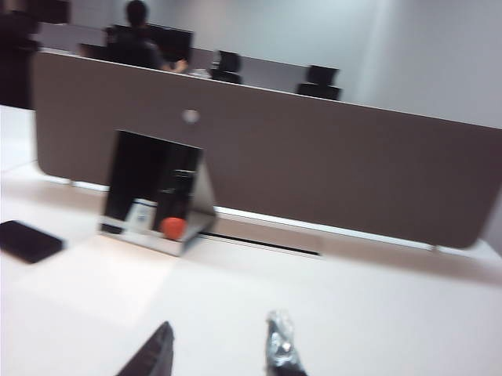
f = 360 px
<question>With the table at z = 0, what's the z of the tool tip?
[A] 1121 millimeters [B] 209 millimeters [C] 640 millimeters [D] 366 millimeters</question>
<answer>[D] 366 millimeters</answer>
